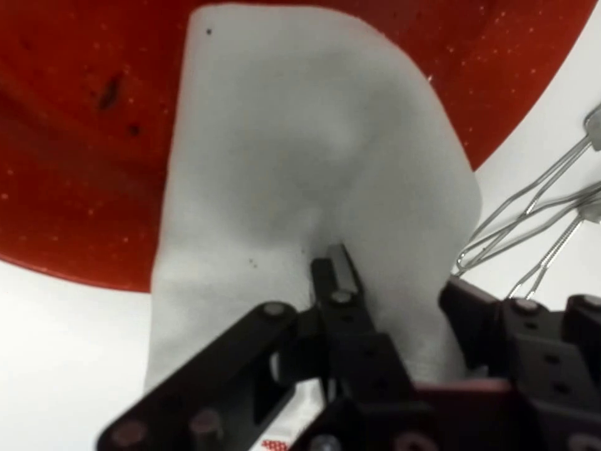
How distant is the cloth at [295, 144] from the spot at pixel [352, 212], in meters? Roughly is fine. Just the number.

0.03

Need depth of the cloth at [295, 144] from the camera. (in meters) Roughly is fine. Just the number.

0.16

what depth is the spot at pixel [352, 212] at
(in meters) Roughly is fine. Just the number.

0.15

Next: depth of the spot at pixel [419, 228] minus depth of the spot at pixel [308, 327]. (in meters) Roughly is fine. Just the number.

0.02

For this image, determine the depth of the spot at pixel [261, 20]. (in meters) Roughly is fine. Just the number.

0.15

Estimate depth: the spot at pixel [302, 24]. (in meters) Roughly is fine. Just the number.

0.15

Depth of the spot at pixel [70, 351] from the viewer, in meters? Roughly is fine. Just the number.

0.21

